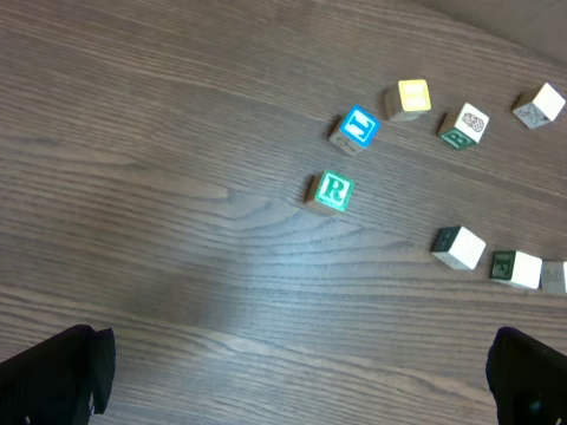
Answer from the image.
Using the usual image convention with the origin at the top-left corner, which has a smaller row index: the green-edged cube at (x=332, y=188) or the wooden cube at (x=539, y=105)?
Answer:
the wooden cube
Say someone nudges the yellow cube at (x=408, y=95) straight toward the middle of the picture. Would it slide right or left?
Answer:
left
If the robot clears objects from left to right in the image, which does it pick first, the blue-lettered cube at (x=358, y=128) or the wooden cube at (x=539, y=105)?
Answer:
the blue-lettered cube
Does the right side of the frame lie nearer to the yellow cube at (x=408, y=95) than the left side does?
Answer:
yes
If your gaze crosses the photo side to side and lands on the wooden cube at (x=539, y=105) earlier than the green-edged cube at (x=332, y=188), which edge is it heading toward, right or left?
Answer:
left
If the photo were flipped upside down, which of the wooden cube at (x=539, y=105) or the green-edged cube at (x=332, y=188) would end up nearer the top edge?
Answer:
the green-edged cube
